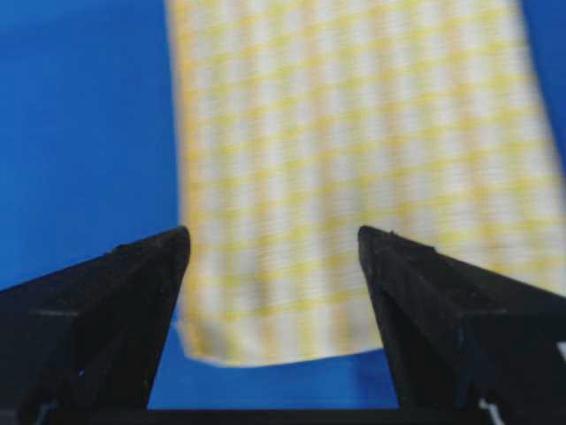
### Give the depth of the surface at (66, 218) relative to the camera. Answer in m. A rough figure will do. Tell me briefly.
0.25 metres, roughly.

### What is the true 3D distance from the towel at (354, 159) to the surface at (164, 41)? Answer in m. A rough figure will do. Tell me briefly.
They're about 0.10 metres apart.

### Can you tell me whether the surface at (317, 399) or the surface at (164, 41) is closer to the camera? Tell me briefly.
The surface at (317, 399) is closest.

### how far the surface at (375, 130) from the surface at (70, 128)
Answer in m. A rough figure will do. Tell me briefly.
The distance is about 0.13 metres.

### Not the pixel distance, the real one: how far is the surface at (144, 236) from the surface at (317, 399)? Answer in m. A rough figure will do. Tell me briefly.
0.09 metres or so.

